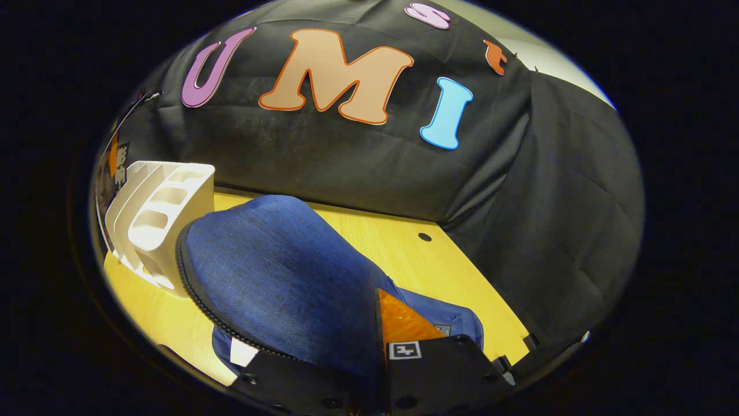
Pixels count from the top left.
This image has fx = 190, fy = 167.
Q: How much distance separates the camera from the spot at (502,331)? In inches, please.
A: About 11.8 inches.
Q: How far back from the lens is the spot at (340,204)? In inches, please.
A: About 24.5 inches.
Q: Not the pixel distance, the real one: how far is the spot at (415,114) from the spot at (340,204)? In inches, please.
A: About 16.4 inches.
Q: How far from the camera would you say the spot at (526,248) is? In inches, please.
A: About 26.6 inches.
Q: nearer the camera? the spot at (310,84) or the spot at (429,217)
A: The spot at (310,84).
